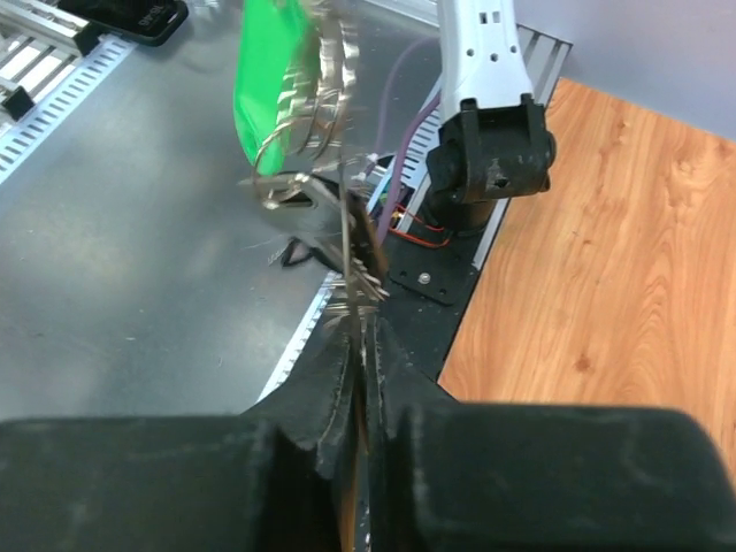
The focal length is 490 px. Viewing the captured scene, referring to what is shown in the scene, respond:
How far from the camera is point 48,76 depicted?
54.5cm

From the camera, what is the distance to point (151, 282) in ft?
1.48

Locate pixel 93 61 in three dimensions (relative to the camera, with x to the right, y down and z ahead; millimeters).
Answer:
(-316, -247, 560)

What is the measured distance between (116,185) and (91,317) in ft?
0.46

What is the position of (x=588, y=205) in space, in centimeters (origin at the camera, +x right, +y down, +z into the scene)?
(23.5, -7.6, 52.5)

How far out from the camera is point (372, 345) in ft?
0.39

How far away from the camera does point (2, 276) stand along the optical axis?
0.44m

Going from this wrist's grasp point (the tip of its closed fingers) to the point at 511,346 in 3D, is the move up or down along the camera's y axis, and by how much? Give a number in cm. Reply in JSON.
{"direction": "down", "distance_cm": 4.7}

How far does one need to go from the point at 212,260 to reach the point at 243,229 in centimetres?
4.3

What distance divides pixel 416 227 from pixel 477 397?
0.562 feet

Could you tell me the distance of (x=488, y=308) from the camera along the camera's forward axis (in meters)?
0.47

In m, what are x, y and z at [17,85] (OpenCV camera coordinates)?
(-0.363, -0.197, 0.502)

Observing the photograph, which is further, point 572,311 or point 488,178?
point 572,311

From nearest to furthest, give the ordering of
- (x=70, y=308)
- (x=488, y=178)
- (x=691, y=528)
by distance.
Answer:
(x=691, y=528), (x=488, y=178), (x=70, y=308)

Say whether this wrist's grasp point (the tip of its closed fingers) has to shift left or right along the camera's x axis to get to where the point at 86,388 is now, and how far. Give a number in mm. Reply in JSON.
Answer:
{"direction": "left", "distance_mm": 227}

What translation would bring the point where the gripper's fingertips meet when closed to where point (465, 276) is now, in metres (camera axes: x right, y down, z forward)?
(0.100, -0.017, 0.322)

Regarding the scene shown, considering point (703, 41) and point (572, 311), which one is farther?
point (703, 41)

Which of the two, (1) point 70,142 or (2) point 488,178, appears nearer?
(2) point 488,178

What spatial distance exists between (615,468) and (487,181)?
1.178ft

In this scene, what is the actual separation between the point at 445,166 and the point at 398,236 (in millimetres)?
111

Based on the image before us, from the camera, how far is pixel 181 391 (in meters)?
0.41

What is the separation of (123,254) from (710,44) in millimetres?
667

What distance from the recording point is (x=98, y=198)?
485 mm

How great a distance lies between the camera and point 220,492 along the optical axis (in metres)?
0.03

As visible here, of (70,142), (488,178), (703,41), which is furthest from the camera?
(703,41)

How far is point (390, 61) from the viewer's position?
0.59m

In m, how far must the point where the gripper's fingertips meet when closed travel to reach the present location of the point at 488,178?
0.26
